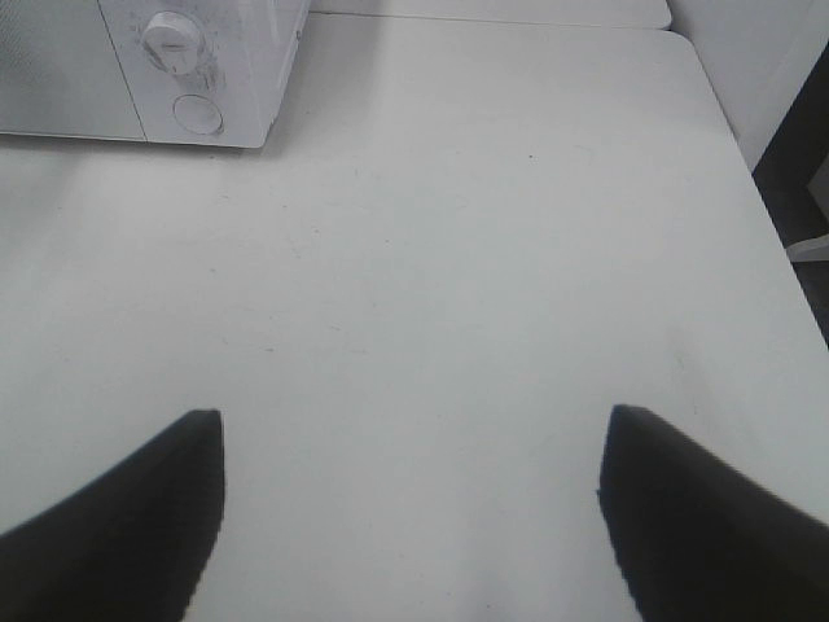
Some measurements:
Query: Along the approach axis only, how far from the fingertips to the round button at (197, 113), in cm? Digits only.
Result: 40.7
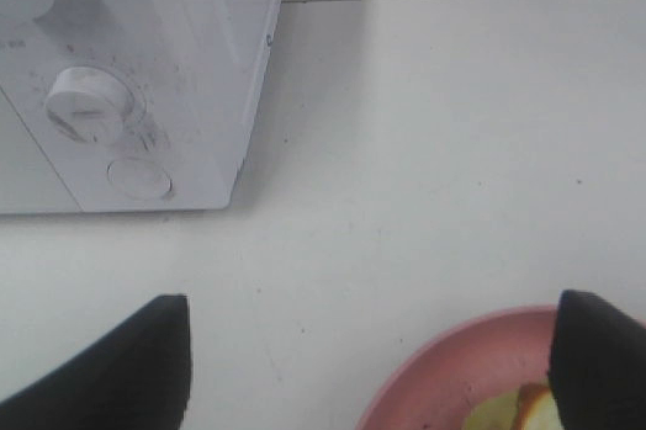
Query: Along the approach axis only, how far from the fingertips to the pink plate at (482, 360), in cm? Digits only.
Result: 15.1
